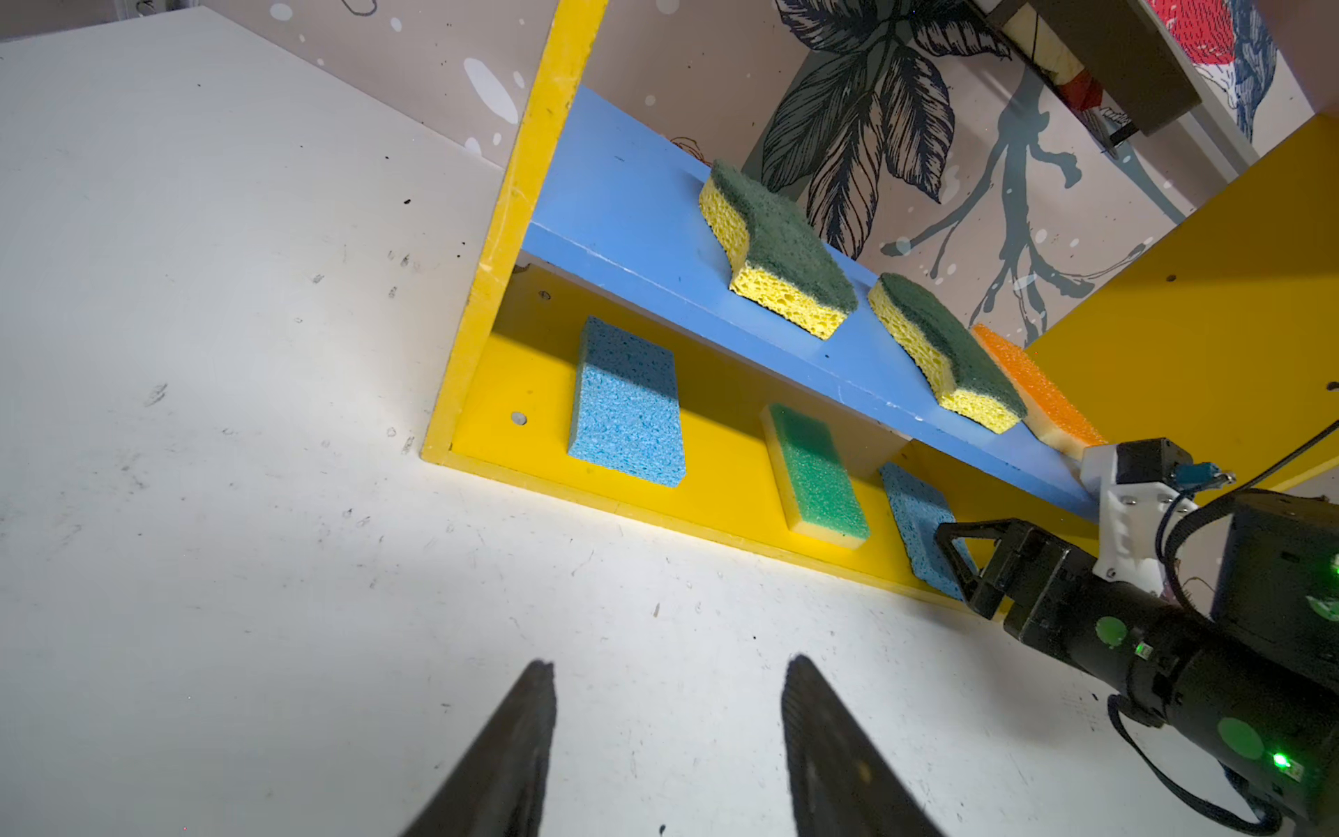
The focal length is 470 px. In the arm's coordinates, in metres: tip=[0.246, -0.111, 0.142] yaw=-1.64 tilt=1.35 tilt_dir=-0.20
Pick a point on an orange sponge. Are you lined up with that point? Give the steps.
Orange sponge: pixel (1057, 423)
Where the gripper would land if lowered straight down: (476, 817)
Offset right in the picture ≈ 0.311 m
Offset up in the picture ≈ 0.206 m
Picture right, in the arm's axes = (cos(yaw), sin(yaw)) = (cos(-1.64), sin(-1.64)) = (-0.069, -0.998)
Picture up, in the arm's axes = (-sin(yaw), cos(yaw)) = (0.998, -0.069)
Move = offset right × picture right + offset up × picture up = 0.311 × (-0.069, -0.998) + 0.206 × (0.998, -0.069) = (0.184, -0.325) m
New position = tip + move = (0.246, -0.111) + (0.184, -0.325) = (0.430, -0.436) m
Distance to move = √(0.184² + (-0.325)²) = 0.373 m
Lined up (within 0.02 m)? 0.373 ≥ 0.02, so no
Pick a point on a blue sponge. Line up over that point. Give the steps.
Blue sponge: pixel (625, 405)
Where the gripper would land if lowered straight down: (476, 817)
Offset right in the picture ≈ 0.033 m
Offset up in the picture ≈ 0.201 m
Picture right, in the arm's axes = (cos(yaw), sin(yaw)) = (cos(-1.64), sin(-1.64)) = (-0.069, -0.998)
Picture up, in the arm's axes = (-sin(yaw), cos(yaw)) = (0.998, -0.069)
Move = offset right × picture right + offset up × picture up = 0.033 × (-0.069, -0.998) + 0.201 × (0.998, -0.069) = (0.198, -0.047) m
New position = tip + move = (0.246, -0.111) + (0.198, -0.047) = (0.444, -0.158) m
Distance to move = √(0.198² + (-0.047)²) = 0.204 m
Lined up already (within 0.02 m)? 0.204 ≥ 0.02, so no
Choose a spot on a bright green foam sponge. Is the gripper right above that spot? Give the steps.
Bright green foam sponge: pixel (825, 515)
Where the gripper would land if lowered straight down: (476, 817)
Offset right in the picture ≈ 0.197 m
Offset up in the picture ≈ 0.172 m
Picture right, in the arm's axes = (cos(yaw), sin(yaw)) = (cos(-1.64), sin(-1.64)) = (-0.069, -0.998)
Picture up, in the arm's axes = (-sin(yaw), cos(yaw)) = (0.998, -0.069)
Move = offset right × picture right + offset up × picture up = 0.197 × (-0.069, -0.998) + 0.172 × (0.998, -0.069) = (0.158, -0.208) m
New position = tip + move = (0.246, -0.111) + (0.158, -0.208) = (0.404, -0.319) m
Distance to move = √(0.158² + (-0.208)²) = 0.261 m
Lined up (within 0.02 m)? 0.261 ≥ 0.02, so no
